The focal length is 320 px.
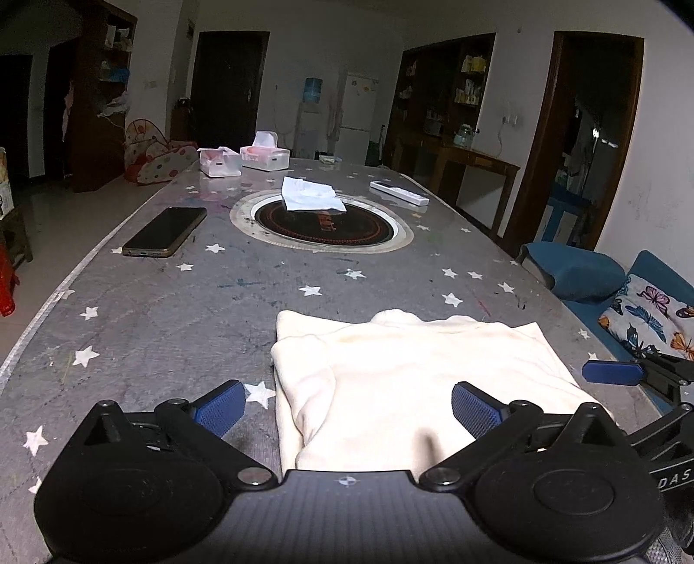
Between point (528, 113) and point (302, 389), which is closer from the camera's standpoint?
point (302, 389)

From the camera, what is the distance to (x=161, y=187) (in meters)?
2.653

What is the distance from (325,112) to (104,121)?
10.148 feet

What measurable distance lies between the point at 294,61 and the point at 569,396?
5.077m

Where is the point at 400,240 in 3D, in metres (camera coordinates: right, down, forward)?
(0.083, -0.106, 0.516)

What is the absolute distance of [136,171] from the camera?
2691mm

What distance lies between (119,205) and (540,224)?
3.852 metres

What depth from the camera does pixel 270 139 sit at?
790 millimetres

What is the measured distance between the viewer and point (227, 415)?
111 millimetres

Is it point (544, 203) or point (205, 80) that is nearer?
point (544, 203)

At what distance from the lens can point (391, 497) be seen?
0.055 meters

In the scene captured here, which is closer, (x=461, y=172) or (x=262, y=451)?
(x=262, y=451)

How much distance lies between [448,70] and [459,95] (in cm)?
54.6

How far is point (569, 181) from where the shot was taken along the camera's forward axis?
284.0 cm

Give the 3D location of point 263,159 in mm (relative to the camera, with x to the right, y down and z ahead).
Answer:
(-227, -385, 771)

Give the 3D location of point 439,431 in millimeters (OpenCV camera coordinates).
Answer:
(55, 77, 182)

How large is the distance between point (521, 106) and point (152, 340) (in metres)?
2.929

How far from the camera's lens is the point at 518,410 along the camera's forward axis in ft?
0.285

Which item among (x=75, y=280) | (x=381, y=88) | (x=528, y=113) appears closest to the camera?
(x=75, y=280)

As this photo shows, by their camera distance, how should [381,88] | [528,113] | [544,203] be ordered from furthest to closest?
[381,88] → [544,203] → [528,113]

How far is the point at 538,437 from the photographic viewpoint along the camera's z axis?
2.89 inches

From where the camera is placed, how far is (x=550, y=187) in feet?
7.160

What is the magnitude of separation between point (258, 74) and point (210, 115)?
3.012 feet
